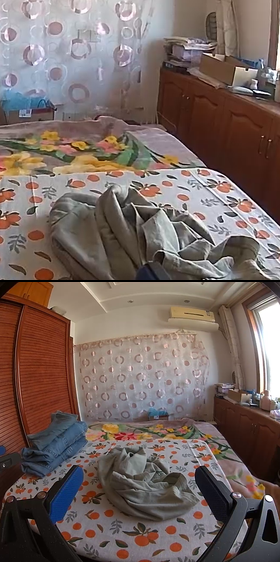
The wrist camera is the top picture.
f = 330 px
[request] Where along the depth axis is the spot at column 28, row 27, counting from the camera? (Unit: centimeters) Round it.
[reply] 201 centimeters.
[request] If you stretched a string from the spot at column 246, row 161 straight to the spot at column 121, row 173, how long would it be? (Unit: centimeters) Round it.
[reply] 140 centimeters.
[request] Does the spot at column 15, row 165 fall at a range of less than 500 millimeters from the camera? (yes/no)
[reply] No.
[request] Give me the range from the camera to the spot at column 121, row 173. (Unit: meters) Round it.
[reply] 0.60 meters.
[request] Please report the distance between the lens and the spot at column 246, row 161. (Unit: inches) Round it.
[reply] 72 inches.
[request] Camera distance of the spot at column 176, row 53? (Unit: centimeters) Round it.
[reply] 245 centimeters.
